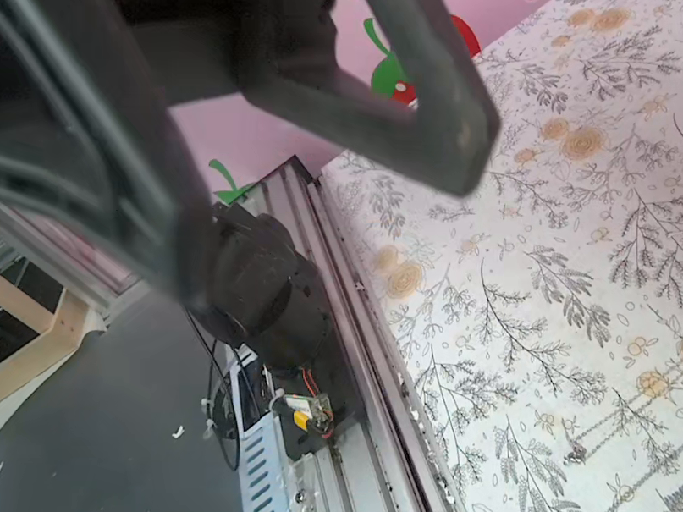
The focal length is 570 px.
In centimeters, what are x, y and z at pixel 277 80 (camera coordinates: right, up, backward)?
(-1.3, 3.6, -12.6)

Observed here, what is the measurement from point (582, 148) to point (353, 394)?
28.6cm

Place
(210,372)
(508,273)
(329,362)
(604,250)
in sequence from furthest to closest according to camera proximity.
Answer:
1. (210,372)
2. (329,362)
3. (508,273)
4. (604,250)

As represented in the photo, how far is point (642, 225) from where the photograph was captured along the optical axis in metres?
0.409

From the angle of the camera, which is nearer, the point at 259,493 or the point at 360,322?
the point at 259,493

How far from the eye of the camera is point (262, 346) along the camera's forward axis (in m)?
0.483

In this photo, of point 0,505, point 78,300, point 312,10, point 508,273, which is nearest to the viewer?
point 312,10

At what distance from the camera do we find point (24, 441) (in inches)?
27.43

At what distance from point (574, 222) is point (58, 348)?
2.065 feet

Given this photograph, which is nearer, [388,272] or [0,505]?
[388,272]

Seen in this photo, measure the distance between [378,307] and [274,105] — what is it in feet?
1.307

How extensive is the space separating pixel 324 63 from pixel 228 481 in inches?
16.80

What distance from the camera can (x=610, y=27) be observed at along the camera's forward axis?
0.575 m

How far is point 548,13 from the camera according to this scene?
65.7 centimetres

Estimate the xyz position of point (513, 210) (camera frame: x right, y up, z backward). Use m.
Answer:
(0.156, 0.039, -0.495)

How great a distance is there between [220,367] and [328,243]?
0.159 metres

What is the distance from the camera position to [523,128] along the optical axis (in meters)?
0.555

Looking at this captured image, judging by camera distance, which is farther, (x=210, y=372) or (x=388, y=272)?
(x=210, y=372)

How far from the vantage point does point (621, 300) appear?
0.384 metres

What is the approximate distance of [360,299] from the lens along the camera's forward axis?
53.8cm

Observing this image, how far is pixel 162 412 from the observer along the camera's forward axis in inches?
23.33

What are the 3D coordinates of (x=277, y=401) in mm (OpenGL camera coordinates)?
(-50, -111, -485)

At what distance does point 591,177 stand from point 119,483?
498 millimetres
